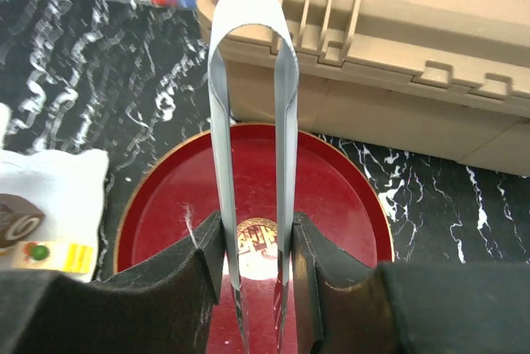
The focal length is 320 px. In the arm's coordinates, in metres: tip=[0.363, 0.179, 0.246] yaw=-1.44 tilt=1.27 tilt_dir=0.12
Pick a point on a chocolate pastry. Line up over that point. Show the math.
Chocolate pastry: pixel (18, 217)
Spot straight below the gripper: (256, 274)
Offset right in the image ≈ -0.238 m
Offset up in the image ≈ 0.048 m
Image right, in the arm's axes = (cos(yaw), sin(yaw)) = (cos(-1.44), sin(-1.44)) = (0.130, -0.991)
Image up, in the arm's axes = (-sin(yaw), cos(yaw)) = (0.991, 0.130)
Move = offset right * image right + offset up * image up = -0.238 * (0.130, -0.991) + 0.048 * (0.991, 0.130) = (0.017, 0.242) m
New position = tip + move = (0.363, 0.179) + (0.017, 0.242) = (0.380, 0.421) m
Length of the move = sqrt(0.017^2 + 0.242^2) = 0.243 m
Lined up to begin with (within 0.02 m)? 0.243 >= 0.02, so no
